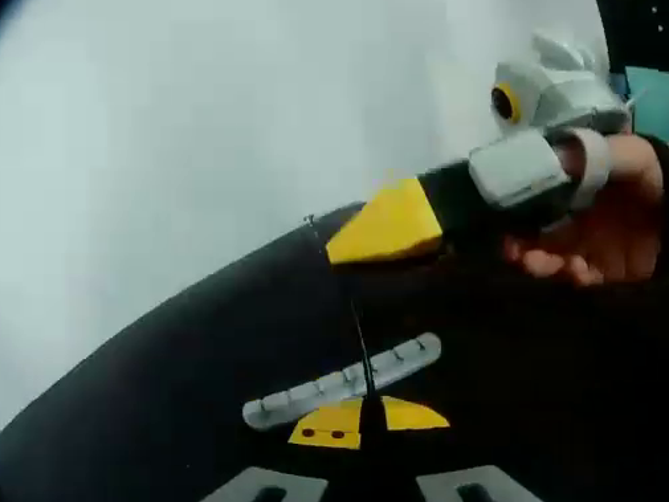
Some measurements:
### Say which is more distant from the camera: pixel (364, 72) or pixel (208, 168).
Pixel (364, 72).

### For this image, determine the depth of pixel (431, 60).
23.7 inches.

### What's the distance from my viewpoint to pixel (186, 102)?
11.3 inches.

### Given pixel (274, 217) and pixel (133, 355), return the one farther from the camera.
Pixel (274, 217).

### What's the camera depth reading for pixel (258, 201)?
15.5 inches.

